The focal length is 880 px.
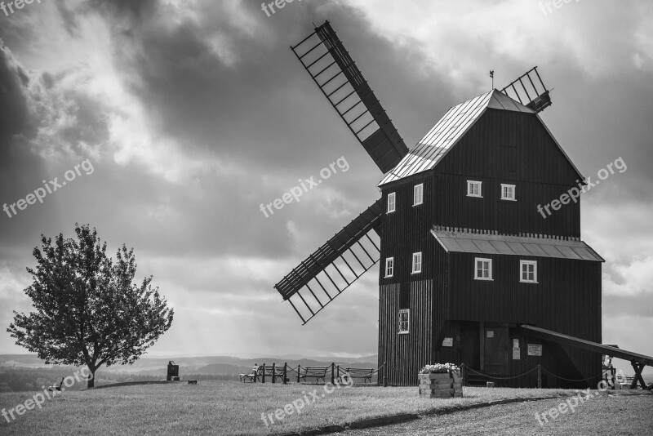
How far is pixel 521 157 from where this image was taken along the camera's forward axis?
48375mm

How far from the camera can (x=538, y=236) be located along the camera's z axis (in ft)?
157

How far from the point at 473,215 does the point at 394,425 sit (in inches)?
808

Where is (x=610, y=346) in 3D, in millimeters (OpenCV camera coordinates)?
(13470, 6105, 41781)

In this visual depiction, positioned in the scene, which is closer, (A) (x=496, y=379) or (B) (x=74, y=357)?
(A) (x=496, y=379)

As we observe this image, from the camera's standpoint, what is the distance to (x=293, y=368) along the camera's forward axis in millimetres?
53469

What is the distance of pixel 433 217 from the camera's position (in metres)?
46.1

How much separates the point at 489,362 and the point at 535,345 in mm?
2733

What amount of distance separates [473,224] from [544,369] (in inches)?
329

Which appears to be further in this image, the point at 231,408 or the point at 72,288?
the point at 72,288

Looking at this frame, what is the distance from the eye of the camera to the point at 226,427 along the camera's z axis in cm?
2706

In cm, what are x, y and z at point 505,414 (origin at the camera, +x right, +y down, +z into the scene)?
(613, 672, 3011)

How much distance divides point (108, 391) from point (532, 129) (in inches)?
1044

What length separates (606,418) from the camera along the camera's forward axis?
28.7 metres

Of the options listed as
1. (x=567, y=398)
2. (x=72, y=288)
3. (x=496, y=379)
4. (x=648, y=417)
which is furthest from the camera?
(x=72, y=288)

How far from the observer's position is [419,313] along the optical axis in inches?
1796

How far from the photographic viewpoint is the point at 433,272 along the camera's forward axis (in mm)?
45094

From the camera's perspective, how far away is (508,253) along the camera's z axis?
148ft

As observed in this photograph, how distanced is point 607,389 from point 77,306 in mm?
31180

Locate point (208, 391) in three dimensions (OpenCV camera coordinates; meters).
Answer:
(-5.48, 8.05, 40.84)

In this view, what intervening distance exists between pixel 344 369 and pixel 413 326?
6970mm

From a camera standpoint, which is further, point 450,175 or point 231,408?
point 450,175

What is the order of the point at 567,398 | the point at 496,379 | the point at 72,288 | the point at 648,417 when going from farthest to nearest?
the point at 72,288 > the point at 496,379 > the point at 567,398 > the point at 648,417
